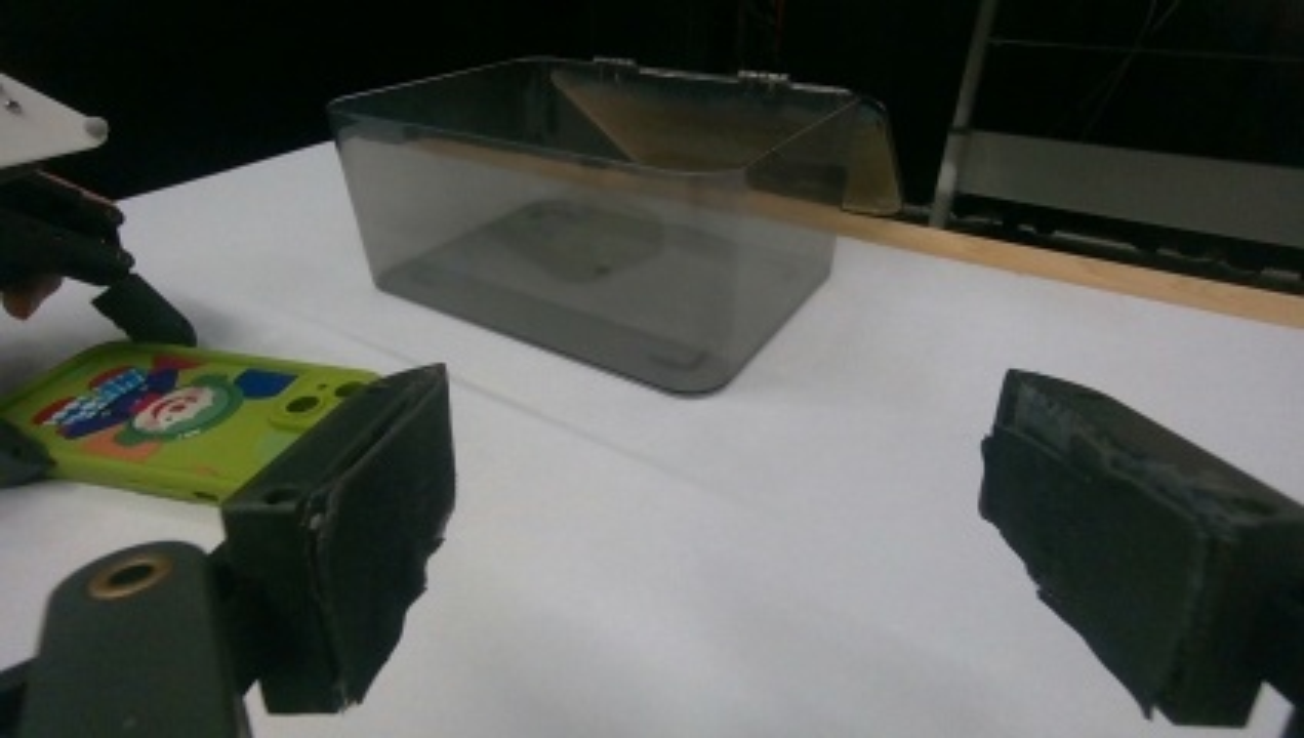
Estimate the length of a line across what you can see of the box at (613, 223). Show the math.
Physical span ≈ 24.7 cm
Opposite edges: (353, 201), (831, 243)
Span in the image = sqrt((831 - 353)^2 + (243 - 201)^2) = 480 px
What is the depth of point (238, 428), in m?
0.26
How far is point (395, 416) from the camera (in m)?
0.08
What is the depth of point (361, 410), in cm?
8.0
